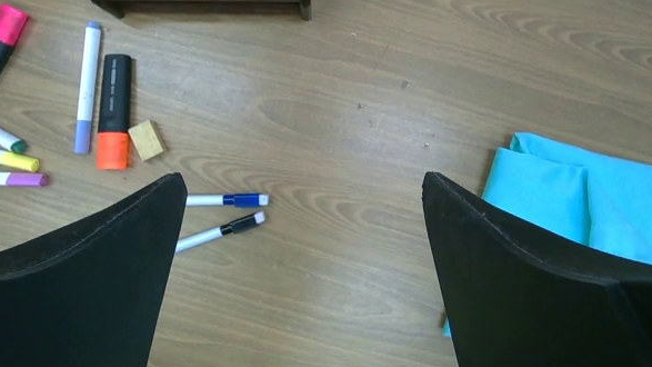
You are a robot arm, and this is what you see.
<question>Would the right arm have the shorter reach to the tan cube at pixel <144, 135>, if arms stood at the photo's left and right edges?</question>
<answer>no</answer>
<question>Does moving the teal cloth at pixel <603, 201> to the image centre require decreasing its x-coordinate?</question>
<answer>yes</answer>
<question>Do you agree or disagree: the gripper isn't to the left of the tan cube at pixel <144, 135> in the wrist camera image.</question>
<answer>agree</answer>
